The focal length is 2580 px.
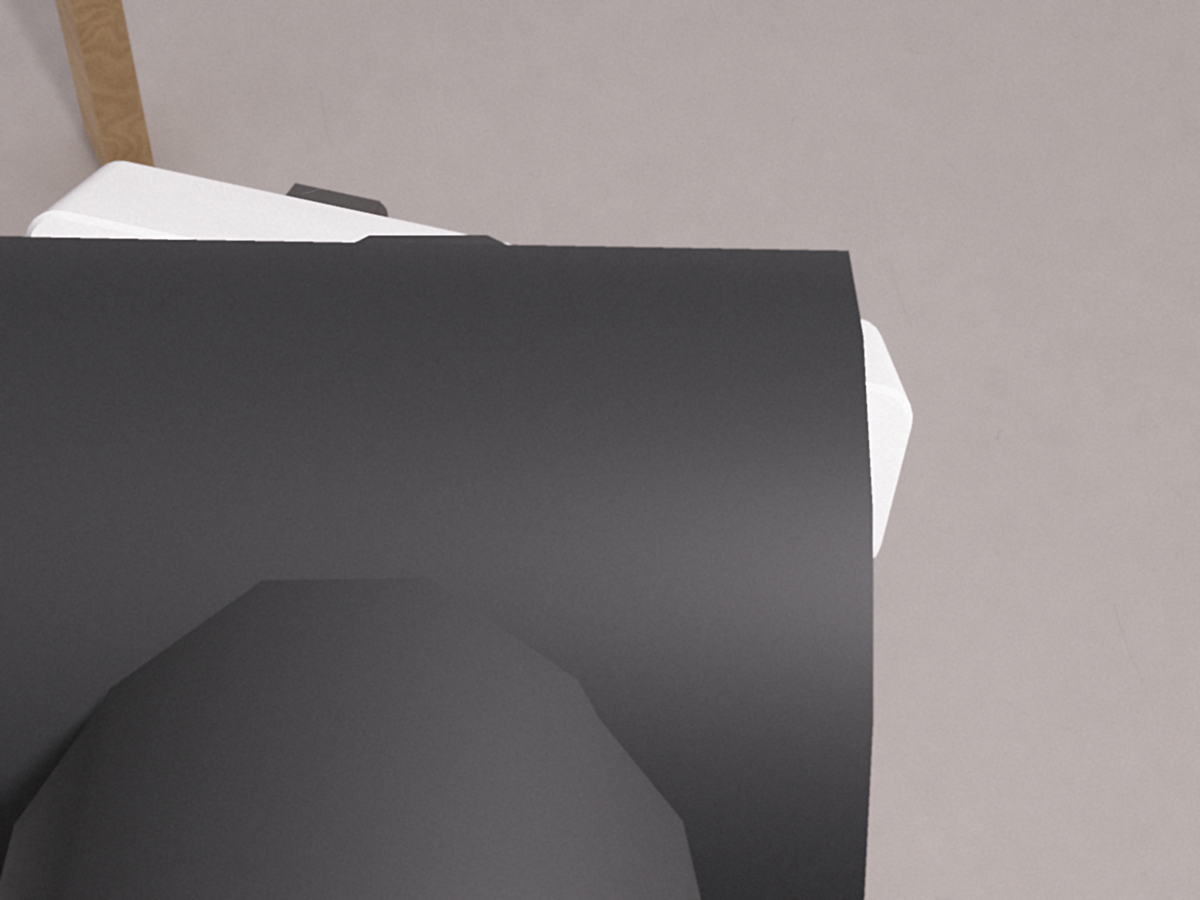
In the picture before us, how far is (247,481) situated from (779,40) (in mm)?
2115

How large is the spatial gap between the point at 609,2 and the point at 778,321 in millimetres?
2121

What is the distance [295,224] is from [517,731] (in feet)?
0.707

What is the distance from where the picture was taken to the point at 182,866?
23.0 cm

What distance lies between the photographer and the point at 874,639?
6.451ft

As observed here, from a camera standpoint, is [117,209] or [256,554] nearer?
[256,554]

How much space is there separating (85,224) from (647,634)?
19.1cm

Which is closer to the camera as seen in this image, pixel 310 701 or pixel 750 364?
pixel 310 701

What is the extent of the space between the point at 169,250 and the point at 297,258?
0.015 m

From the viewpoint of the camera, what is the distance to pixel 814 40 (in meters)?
2.334

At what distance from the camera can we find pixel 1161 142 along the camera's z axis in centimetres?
226.5

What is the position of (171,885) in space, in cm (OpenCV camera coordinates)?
(-3.8, 3.9, 22.9)

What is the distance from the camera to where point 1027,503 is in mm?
2040

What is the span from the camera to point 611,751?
25.5 centimetres

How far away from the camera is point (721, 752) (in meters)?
0.258

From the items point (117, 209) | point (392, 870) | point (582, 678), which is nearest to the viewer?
point (392, 870)

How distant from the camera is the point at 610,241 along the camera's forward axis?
2194 mm

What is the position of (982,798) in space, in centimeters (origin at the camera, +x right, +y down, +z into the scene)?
(28.0, 25.5, 188.8)

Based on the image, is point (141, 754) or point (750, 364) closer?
point (141, 754)

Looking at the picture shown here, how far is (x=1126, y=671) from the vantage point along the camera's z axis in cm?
195.2

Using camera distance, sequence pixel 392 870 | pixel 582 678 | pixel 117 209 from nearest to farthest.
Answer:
1. pixel 392 870
2. pixel 582 678
3. pixel 117 209

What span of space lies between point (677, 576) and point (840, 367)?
0.098ft

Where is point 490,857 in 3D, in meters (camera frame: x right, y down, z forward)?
(-0.010, 0.037, 0.234)
